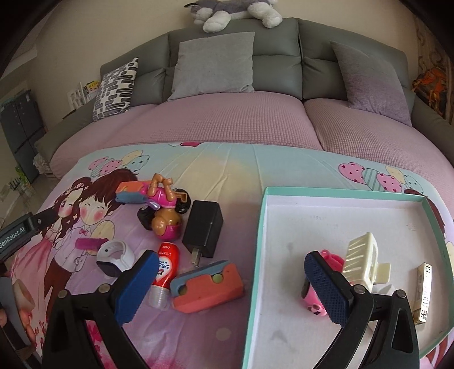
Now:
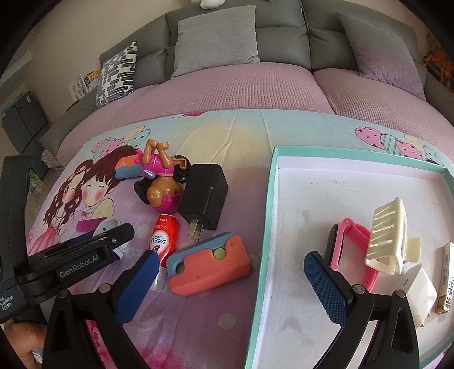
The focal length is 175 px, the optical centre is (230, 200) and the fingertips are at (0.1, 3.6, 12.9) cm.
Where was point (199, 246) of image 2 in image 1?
[199, 272]
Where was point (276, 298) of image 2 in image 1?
[265, 314]
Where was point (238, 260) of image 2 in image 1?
[233, 284]
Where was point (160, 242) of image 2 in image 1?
[163, 266]
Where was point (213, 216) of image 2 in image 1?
[211, 246]
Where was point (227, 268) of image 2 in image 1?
[224, 290]
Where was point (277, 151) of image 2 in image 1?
[267, 191]
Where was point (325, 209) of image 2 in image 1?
[307, 241]
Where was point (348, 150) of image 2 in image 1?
[330, 189]
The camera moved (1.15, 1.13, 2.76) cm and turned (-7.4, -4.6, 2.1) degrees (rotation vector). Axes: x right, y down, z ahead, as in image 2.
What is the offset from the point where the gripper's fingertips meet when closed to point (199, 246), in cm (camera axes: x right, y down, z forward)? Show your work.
In image 1: (199, 272)
Lens distortion: small
With the camera's turn undone = (199, 272) rotated by (7.4, 4.6, -2.1) degrees = (216, 247)
Disparity in x = 216 - 199 = 17 px
Pixels from centre = 216 - 230 = -14 px
Depth = (focal length * move right - pixels from centre * move ahead) / disparity = (175 * 1.15 - (-14) * 2.76) / 17 = (201.25 - (-38.64)) / 17 = 239.89 / 17 = 14.1 cm
Right of the camera: about -2.6 cm
Down from the camera: about 3.9 cm
Offset = (right, down, depth) - fingertips = (-2.6, 3.9, 14.1) - (0.1, 3.6, 12.9) = (-2.7, 0.3, 1.2) cm
Between the fingers? maybe
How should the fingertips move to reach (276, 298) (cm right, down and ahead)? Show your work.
In image 1: (265, 314)
Lens distortion: too large to triangulate
Depth: about 11.6 cm
Right of the camera: about 3.5 cm
Down from the camera: about 7.5 cm
Offset = (right, down, depth) - fingertips = (3.5, 7.5, 11.6) - (0.1, 3.6, 12.9) = (3.4, 3.9, -1.3) cm
Between the fingers? no
